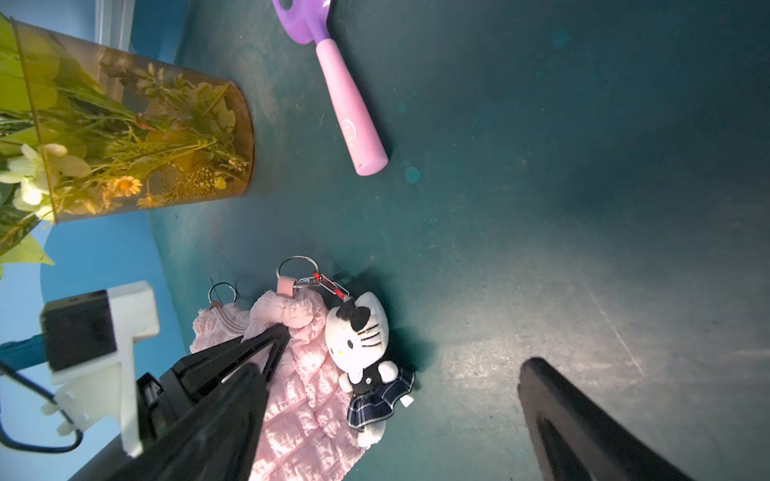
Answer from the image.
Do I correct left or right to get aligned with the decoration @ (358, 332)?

Left.

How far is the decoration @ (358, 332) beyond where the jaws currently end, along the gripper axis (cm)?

8.8 centimetres.

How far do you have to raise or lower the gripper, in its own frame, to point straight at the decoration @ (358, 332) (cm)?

Down 7.3 centimetres.

